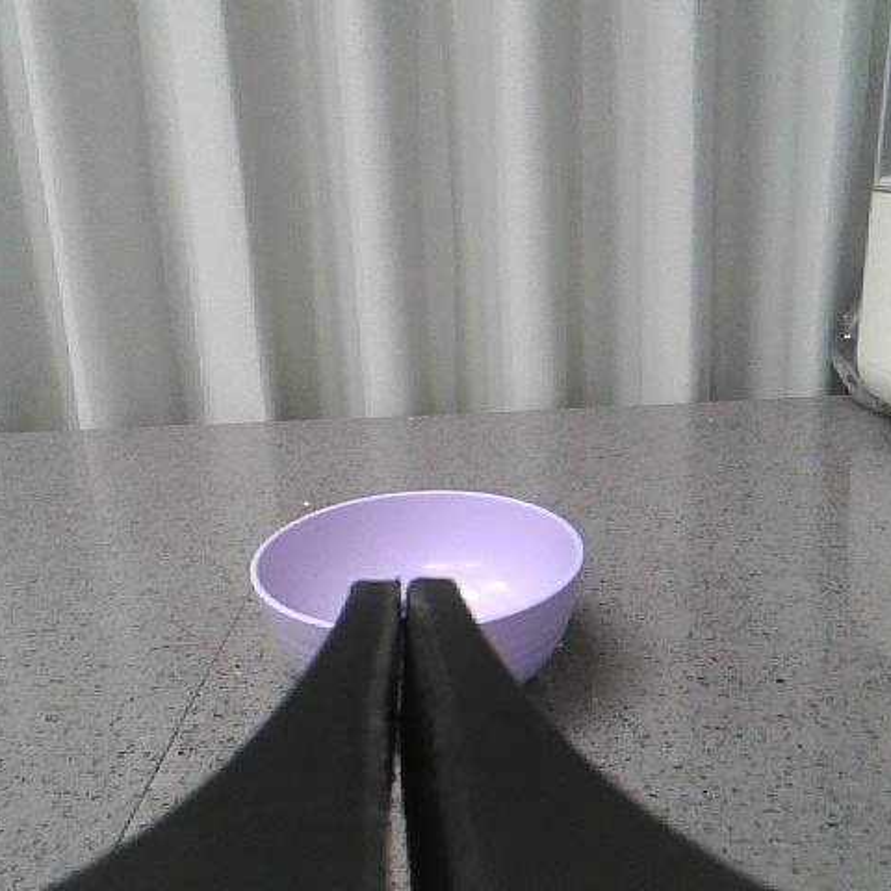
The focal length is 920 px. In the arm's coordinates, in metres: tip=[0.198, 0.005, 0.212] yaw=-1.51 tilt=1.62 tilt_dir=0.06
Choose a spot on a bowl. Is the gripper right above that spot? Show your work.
Bowl: pixel (463, 559)
Spot straight below the gripper: below the picture
Offset right in the picture: about 0.019 m
Offset up in the picture: about 0.278 m
Picture right, in the arm's axes = (cos(yaw), sin(yaw)) = (cos(-1.51), sin(-1.51)) = (0.061, -0.998)
Picture up, in the arm's axes = (-sin(yaw), cos(yaw)) = (0.998, 0.061)
Move = offset right * picture right + offset up * picture up = 0.019 * (0.061, -0.998) + 0.278 * (0.998, 0.061) = (0.279, -0.002) m
Goal = tip + move = (0.198, 0.005) + (0.279, -0.002) = (0.477, 0.003) m
Distance to move = sqrt(0.279^2 + (-0.002)^2) = 0.279 m
Lined up (within 0.02 m)? 0.279 >= 0.02, so no
